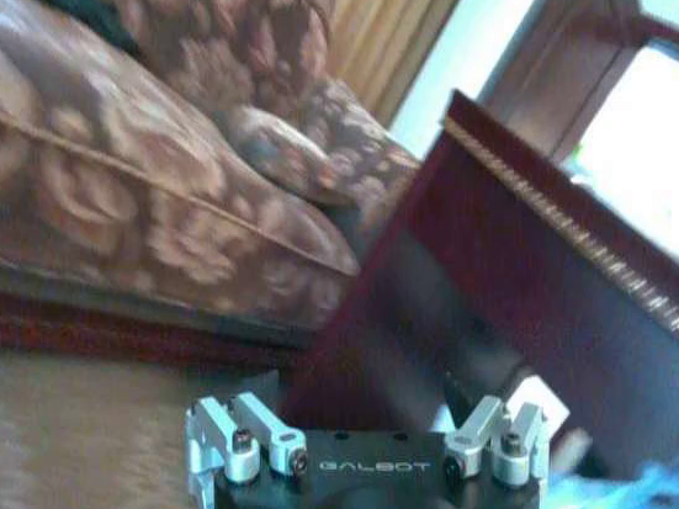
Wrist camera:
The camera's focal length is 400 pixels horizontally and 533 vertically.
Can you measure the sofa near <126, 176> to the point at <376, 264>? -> 42.7 centimetres
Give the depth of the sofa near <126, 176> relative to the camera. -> 66.4 centimetres
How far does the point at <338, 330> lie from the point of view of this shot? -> 65.6 centimetres
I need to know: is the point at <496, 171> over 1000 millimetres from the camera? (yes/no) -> no
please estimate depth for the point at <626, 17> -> 253.9 centimetres
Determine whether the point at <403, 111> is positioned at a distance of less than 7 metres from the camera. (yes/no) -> yes
